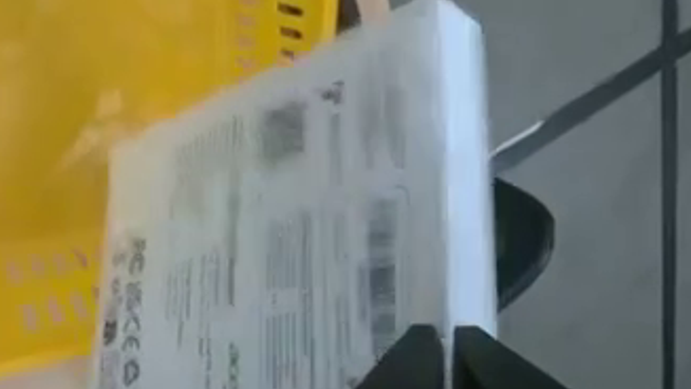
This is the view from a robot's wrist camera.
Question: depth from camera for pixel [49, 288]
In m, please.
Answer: ~0.223 m

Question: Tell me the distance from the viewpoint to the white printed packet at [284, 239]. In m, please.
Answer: ~0.144 m

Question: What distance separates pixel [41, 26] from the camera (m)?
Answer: ~0.223 m

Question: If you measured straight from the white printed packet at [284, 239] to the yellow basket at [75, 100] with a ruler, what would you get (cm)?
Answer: ~12.6 cm

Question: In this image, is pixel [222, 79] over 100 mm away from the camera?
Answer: Yes

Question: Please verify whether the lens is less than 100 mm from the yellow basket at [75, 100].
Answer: No

